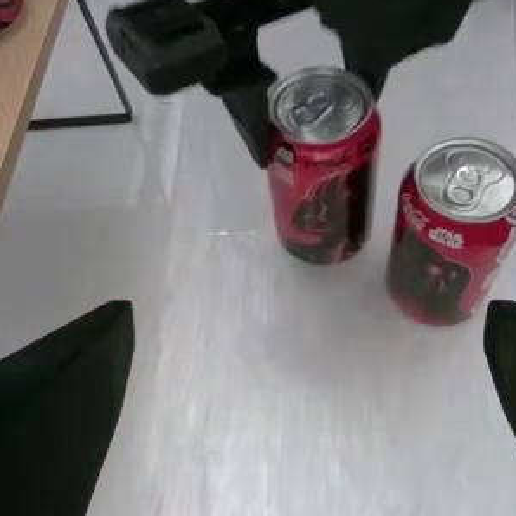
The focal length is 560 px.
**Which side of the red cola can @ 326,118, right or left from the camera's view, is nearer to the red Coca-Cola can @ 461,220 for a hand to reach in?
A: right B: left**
A

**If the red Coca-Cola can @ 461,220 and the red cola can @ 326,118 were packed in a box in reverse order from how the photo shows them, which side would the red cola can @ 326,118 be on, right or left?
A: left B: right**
B

